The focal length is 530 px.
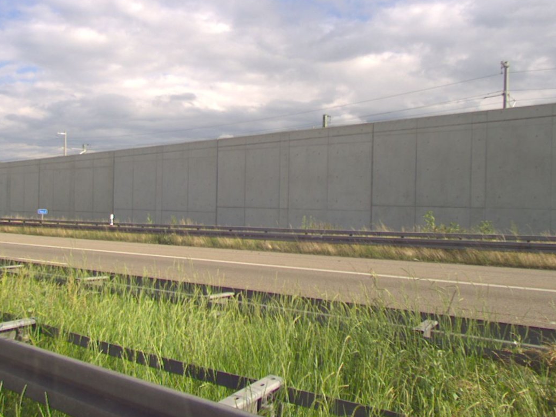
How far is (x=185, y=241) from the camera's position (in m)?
24.9

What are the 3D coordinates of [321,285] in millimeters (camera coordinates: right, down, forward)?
(901, 1594, 11497)

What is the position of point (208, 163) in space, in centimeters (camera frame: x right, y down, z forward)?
(-434, -268, 3239)

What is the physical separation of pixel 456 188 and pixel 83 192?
2747 cm

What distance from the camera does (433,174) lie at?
24.7 meters

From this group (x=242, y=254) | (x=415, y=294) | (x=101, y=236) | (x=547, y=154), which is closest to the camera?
(x=415, y=294)

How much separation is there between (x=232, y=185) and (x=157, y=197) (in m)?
6.60

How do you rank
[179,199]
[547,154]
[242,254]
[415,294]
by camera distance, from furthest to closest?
[179,199]
[547,154]
[242,254]
[415,294]

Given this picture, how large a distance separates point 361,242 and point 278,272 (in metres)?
6.73

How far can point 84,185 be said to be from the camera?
3971 cm

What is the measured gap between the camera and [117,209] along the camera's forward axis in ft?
123

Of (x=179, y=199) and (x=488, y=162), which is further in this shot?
(x=179, y=199)

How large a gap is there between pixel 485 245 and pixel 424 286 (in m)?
6.88

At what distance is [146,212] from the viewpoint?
117ft

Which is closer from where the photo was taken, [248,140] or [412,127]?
[412,127]

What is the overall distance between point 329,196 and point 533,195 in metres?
9.21

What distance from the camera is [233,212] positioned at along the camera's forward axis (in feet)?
103

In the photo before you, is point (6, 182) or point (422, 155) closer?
point (6, 182)

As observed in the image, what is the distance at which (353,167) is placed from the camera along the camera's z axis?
2688cm

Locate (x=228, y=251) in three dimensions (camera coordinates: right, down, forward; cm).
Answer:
(-210, 175, 2207)

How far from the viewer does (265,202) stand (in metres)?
29.9

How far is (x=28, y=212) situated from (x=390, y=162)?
32.5 m

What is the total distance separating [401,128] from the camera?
25550 mm
